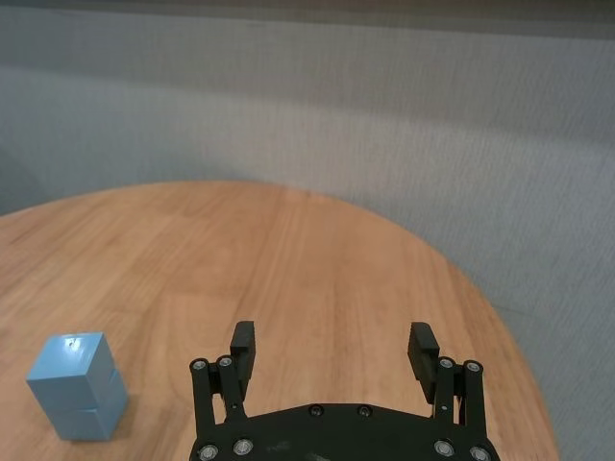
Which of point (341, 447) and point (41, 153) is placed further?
point (41, 153)

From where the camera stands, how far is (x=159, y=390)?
26.0cm

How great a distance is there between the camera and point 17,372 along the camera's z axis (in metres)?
0.27

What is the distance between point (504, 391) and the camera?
26.4 cm

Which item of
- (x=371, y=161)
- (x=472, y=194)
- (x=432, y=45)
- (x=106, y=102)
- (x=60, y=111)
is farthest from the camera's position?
(x=60, y=111)

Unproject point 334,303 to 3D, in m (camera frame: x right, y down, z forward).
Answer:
(0.024, 0.063, 0.339)

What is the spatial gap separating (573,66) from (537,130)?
6.3 cm

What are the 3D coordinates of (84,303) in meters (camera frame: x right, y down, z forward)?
(-0.197, 0.062, 0.332)

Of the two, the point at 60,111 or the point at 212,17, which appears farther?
the point at 60,111

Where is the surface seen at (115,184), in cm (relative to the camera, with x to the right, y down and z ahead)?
(-34.8, -8.7, 68.4)

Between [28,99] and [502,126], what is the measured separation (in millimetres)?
753

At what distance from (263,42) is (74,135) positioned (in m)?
0.42

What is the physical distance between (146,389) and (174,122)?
42.0 cm

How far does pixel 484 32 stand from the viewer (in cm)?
36.8

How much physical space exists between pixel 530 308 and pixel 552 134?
228 millimetres

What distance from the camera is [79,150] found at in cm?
67.5

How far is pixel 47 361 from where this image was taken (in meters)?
0.21

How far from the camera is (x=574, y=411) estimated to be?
0.54m

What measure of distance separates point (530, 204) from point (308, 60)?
306 mm

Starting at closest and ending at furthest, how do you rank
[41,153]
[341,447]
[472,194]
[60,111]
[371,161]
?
[341,447], [472,194], [371,161], [60,111], [41,153]

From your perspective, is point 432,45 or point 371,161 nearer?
point 432,45

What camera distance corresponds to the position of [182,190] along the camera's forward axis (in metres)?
0.53

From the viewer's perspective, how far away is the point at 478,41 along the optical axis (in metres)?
0.37
